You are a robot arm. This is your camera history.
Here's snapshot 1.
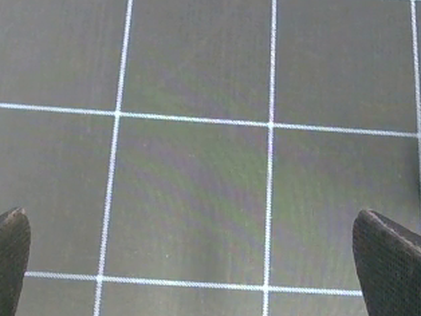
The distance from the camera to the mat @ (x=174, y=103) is 357mm.
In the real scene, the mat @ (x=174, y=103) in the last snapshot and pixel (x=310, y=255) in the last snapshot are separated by 134mm, point to point.
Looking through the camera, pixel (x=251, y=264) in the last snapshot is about 333mm away.
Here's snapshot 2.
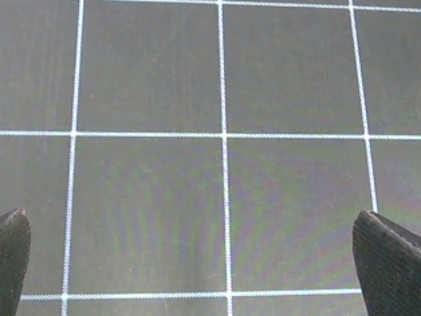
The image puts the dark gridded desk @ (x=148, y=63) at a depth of 379mm.
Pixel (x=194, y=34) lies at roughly 390mm from the camera.
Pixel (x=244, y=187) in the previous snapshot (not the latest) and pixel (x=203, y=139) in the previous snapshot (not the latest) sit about 42mm from each other.
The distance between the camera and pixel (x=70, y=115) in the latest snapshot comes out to 361mm.
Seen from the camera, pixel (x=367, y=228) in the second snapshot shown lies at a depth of 139mm.
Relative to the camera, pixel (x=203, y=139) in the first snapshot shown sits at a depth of 352mm.
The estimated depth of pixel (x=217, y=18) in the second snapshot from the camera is 397mm.
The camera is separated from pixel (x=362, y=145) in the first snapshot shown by 359mm.
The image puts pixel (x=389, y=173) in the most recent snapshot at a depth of 375mm.
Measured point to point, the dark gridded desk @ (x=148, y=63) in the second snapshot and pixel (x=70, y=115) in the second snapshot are 67mm apart.
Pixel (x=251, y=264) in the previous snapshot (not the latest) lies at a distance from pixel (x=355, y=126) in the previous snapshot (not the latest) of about 119mm.
